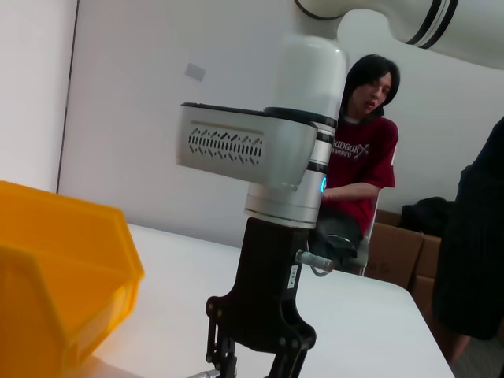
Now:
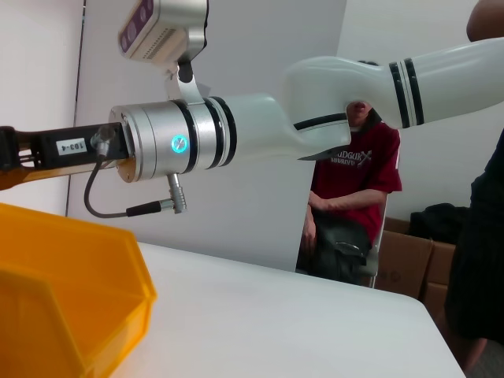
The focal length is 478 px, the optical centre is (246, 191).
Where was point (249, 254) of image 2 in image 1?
[239, 239]
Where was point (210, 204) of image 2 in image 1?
[202, 188]
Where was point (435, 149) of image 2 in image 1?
[429, 143]
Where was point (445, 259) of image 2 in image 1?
[432, 252]
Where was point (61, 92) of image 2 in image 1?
[55, 69]
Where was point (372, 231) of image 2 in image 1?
[364, 223]
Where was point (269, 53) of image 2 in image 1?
[266, 38]
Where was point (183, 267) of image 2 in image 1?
[172, 249]
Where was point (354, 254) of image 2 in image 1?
[345, 247]
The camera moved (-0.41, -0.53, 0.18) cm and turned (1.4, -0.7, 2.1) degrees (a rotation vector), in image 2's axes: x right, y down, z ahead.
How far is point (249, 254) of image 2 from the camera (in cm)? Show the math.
Match in image 1: (239, 239)
Lens distortion: small
Corrected for the turn = (239, 239) rotated by (-1.4, 0.7, -2.1) degrees = (247, 251)
Parallax in y = 251 - 254 = -3 px, too small to triangulate
Estimated depth ≈ 80.5 cm
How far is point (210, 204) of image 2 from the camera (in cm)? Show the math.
Match in image 1: (202, 188)
Lens distortion: small
Corrected for the turn = (202, 188) rotated by (-1.4, 0.7, -2.1) degrees = (208, 201)
Parallax in y = 201 - 204 = -3 px, too small to triangulate
Estimated depth ≈ 79.1 cm
